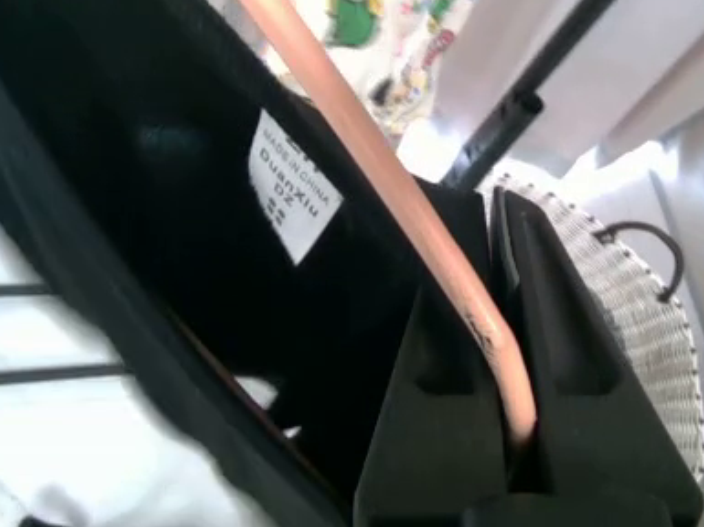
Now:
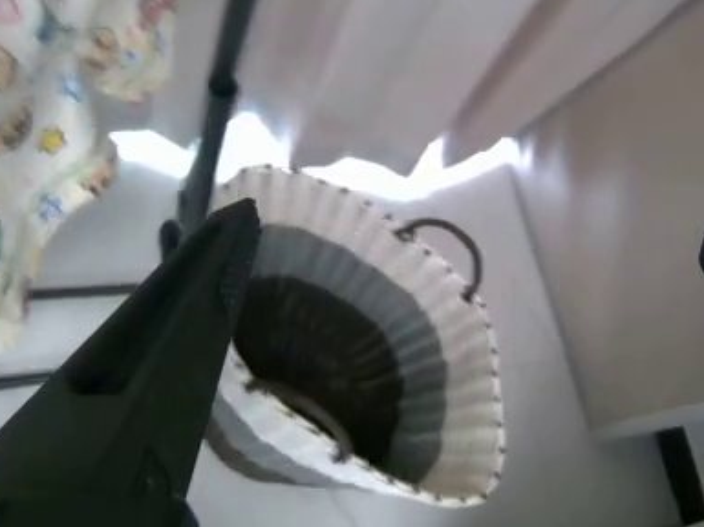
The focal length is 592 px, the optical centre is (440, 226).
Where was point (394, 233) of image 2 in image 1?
[593, 235]
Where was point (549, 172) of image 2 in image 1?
[696, 177]
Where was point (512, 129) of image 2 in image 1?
[659, 132]
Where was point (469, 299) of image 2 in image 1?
[665, 299]
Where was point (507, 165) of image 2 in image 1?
[649, 167]
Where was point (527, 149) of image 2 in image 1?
[672, 152]
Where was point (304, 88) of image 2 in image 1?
[485, 95]
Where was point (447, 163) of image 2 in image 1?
[598, 165]
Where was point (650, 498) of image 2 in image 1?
out of view
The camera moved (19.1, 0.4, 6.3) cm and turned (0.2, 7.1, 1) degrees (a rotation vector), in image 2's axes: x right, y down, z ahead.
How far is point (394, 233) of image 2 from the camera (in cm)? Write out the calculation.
Same point in image 1: (593, 235)
Lens distortion: small
With the camera's turn undone = (593, 235) rotated by (-0.2, -7.1, -1) degrees = (517, 235)
Disparity in x = 517 − 394 = 123 px
Pixels from centre = 517 − 440 = 77 px
Depth = (focal length × move right − pixels from centre × move ahead) ÷ disparity = (592 × 19.1 − 77 × 6.3) ÷ 123 = (11307.2 − 485.1) ÷ 123 = 10822.1 ÷ 123 = 88.0 cm
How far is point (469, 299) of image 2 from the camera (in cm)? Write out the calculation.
Same point in image 1: (665, 299)
Lens distortion: small
With the camera's turn undone = (665, 299) rotated by (-0.2, -7.1, -1) degrees = (586, 295)
Disparity in x = 586 − 469 = 117 px
Pixels from centre = 586 − 440 = 146 px
Depth = (focal length × move right − pixels from centre × move ahead) ÷ disparity = (592 × 19.1 − 146 × 6.3) ÷ 117 = (11307.2 − 919.8) ÷ 117 = 10387.4 ÷ 117 = 88.8 cm
